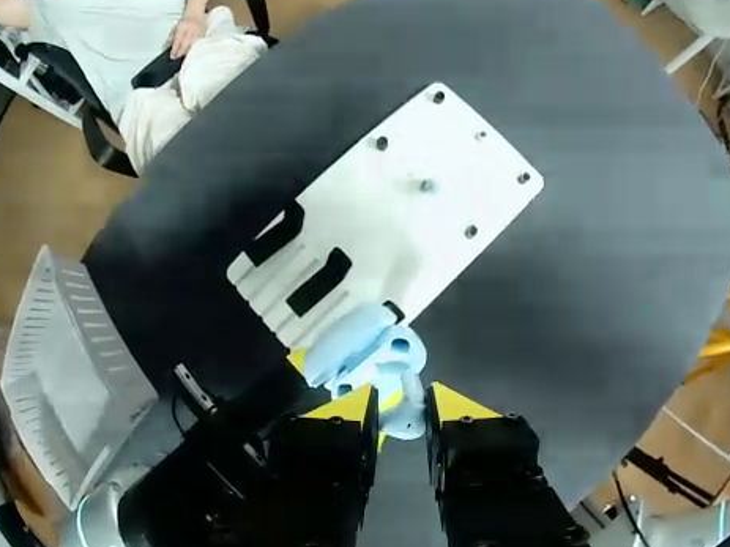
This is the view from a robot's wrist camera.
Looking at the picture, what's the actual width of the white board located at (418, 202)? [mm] 159 mm
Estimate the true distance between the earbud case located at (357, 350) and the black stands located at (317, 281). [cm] 15 cm
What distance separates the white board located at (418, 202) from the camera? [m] 0.31 m
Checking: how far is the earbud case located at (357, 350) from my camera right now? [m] 0.14 m
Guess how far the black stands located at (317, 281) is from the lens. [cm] 28 cm
